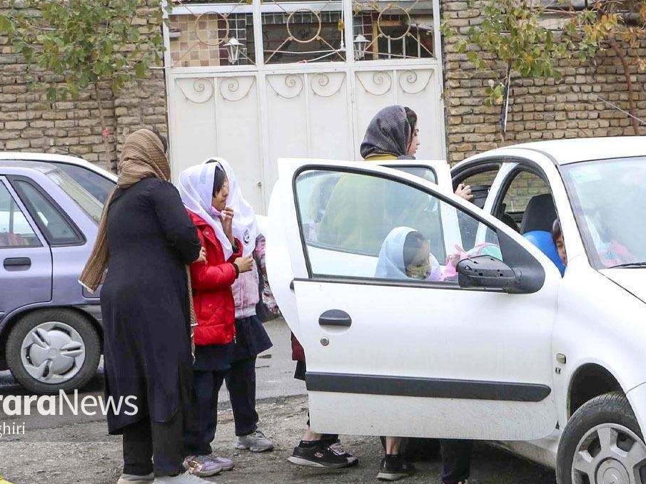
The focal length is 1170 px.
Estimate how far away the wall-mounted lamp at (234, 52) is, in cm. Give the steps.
Edges: (233, 37), (233, 65)
Actual span ≈ 33.5 cm
Apparent span = 65 - 37 = 28 px
Distance from the camera = focal length * actual span / apparent span = 1170 * 33.5 / 28 = 1399.8 cm
